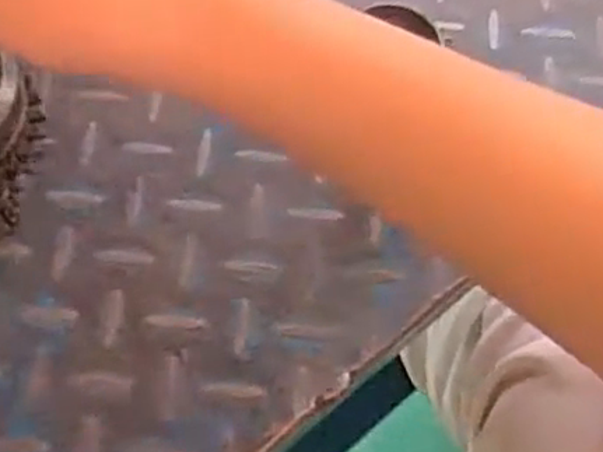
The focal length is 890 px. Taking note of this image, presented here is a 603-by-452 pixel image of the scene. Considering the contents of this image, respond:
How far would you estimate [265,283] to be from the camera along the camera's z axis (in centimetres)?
39.9

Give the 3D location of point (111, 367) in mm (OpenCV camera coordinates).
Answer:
(-81, 59, 383)

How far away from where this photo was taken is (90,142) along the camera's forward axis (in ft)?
1.387

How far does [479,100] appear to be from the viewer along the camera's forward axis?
25.6 centimetres

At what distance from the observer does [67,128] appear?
1.393ft

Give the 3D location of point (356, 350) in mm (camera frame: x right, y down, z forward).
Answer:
(23, 52, 387)

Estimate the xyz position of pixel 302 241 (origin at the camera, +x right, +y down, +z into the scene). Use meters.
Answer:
(0.000, 0.006, 0.406)

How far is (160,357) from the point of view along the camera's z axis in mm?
386

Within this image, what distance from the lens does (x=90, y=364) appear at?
38.3 centimetres

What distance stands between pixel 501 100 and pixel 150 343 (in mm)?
200

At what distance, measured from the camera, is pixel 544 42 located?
0.455 meters

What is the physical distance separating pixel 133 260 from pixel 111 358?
0.045 metres

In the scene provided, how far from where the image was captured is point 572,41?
1.490 feet

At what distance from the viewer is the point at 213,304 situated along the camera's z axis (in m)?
0.398
